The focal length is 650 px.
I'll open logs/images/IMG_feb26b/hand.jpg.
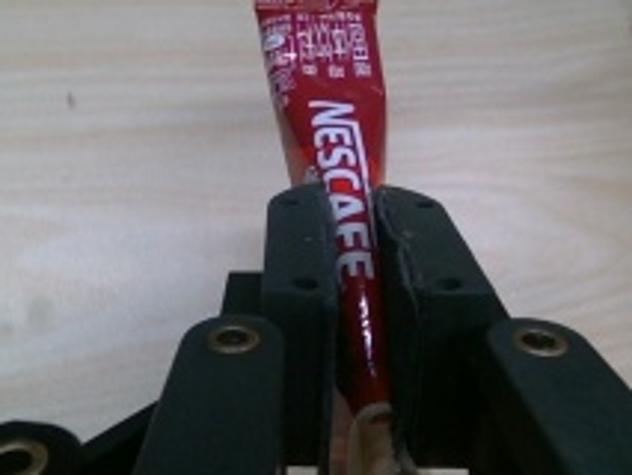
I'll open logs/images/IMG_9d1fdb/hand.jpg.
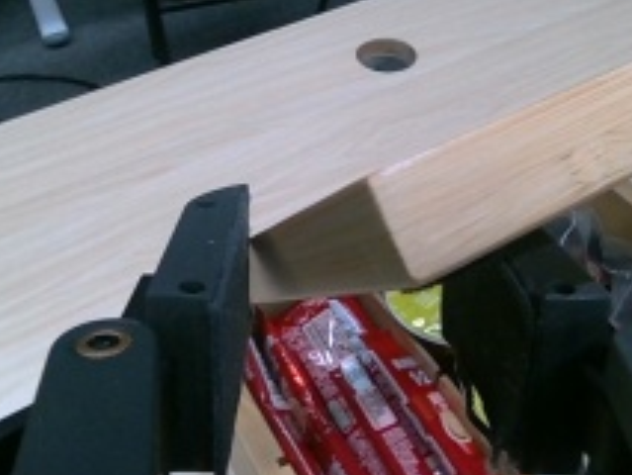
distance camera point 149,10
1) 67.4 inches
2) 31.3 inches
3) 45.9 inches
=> 3) 45.9 inches
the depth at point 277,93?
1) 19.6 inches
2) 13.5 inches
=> 1) 19.6 inches
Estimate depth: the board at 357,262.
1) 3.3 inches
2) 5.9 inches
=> 1) 3.3 inches
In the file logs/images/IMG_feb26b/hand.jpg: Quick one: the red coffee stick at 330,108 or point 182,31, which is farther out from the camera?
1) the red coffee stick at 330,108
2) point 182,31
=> 2) point 182,31
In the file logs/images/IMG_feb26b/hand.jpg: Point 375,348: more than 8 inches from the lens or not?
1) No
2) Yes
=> 1) No
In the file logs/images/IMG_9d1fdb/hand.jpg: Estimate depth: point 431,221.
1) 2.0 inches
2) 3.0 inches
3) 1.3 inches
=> 2) 3.0 inches
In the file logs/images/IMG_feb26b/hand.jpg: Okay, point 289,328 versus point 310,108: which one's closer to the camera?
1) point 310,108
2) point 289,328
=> 2) point 289,328
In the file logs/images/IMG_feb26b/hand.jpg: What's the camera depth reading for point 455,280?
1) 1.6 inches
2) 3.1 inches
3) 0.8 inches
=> 2) 3.1 inches
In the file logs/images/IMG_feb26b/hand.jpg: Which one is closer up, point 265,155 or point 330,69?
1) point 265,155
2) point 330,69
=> 2) point 330,69
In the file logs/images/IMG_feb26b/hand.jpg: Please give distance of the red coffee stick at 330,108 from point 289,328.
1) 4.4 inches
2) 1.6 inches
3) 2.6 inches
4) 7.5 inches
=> 2) 1.6 inches
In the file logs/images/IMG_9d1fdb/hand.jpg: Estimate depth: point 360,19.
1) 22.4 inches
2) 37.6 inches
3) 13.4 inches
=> 1) 22.4 inches
